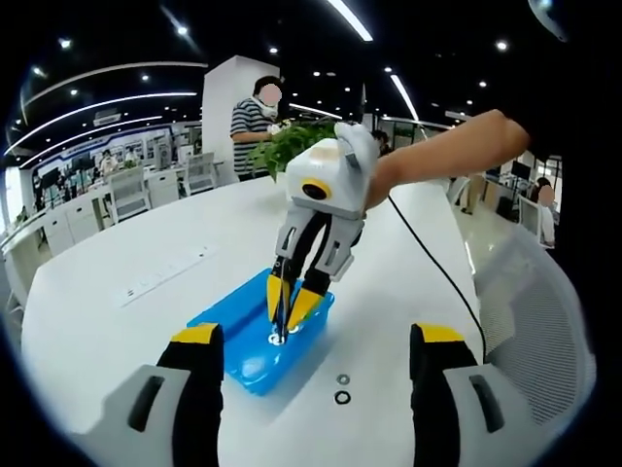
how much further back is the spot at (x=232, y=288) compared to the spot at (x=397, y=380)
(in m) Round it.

Behind the spot at (x=397, y=380), at a greater camera distance, sits the spot at (x=232, y=288), by 0.15 m.

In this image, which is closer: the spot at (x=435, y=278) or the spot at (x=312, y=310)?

Between the spot at (x=435, y=278) and the spot at (x=312, y=310), the lens is nearest to the spot at (x=312, y=310).

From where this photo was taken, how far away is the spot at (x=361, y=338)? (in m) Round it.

Seen from the camera, the spot at (x=361, y=338) lies at a depth of 0.26 m.

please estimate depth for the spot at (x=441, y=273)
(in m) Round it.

The photo places the spot at (x=441, y=273) at a depth of 0.40 m.

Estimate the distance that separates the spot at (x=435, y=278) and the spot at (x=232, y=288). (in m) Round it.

The real-world distance between the spot at (x=435, y=278) and the spot at (x=232, y=288) is approximately 0.41 m.

